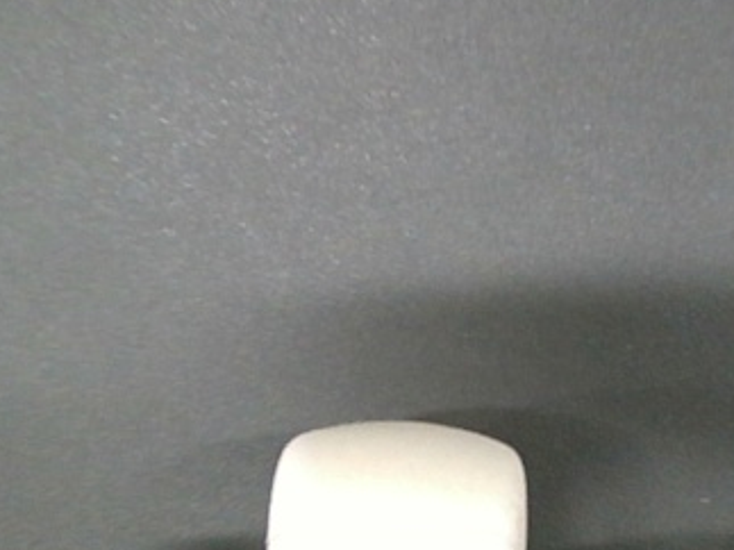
1. Where along the depth axis is point x=451, y=396, counting from the camera?
15.3 cm
2. Distance from camera to point x=714, y=471: does it exceed 6 cm?
Yep
3. Along the viewing direction, how far away is point x=237, y=280?
15.7 cm
